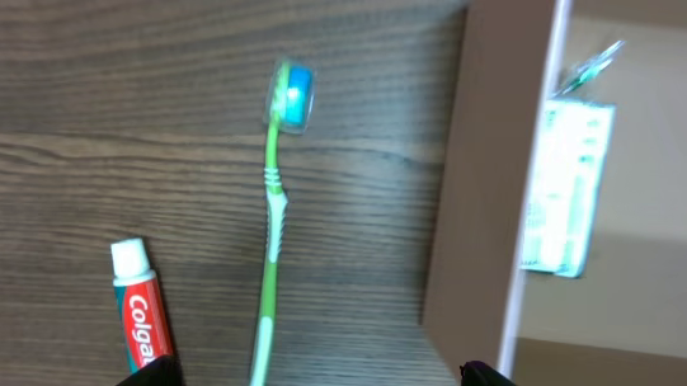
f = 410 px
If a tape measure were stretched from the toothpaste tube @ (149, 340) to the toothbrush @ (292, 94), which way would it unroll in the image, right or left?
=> Right.
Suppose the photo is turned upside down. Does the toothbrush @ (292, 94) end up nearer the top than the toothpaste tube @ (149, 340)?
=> No.
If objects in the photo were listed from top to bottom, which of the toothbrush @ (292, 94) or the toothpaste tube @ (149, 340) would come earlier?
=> The toothbrush.
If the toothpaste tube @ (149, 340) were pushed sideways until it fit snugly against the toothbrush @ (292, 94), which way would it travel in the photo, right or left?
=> Right.
